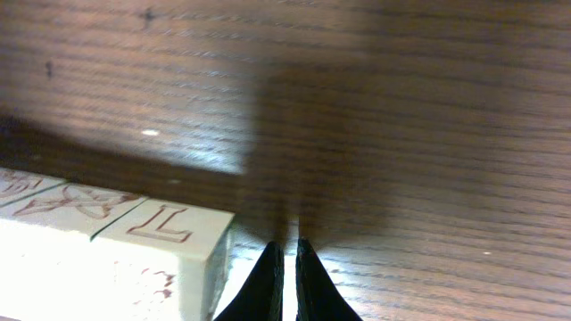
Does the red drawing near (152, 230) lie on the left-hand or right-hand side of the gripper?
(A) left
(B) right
A
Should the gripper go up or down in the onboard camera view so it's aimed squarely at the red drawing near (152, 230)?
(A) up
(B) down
A
